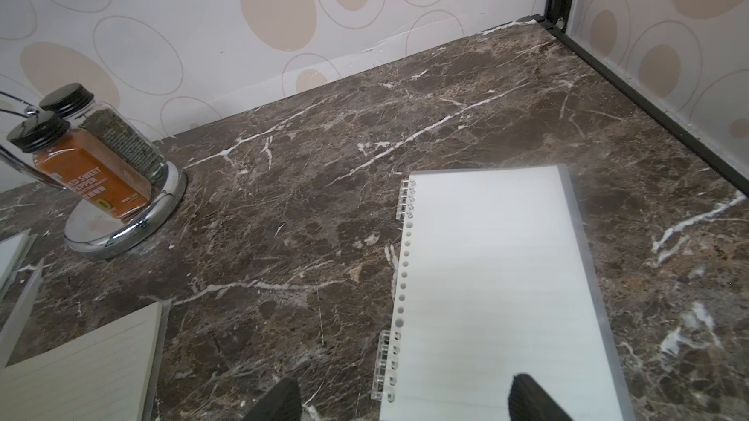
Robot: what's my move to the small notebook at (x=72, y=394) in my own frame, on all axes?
It needs 29.3 cm left, 14.7 cm down and 9.8 cm forward.
